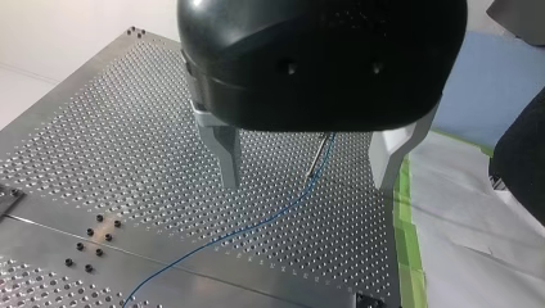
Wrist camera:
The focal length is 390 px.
### Straight-line distance, the spot at pixel column 463, row 102 to the thin post at column 318, row 157? Reply in plain English.
About 0.758 m apart.

### depth of the spot at pixel column 391, row 217
Reply in plain English.
It's about 0.843 m away.

### quick q: the thin post at column 318, row 157 farther from cam than the spot at pixel column 507, row 184?
nope

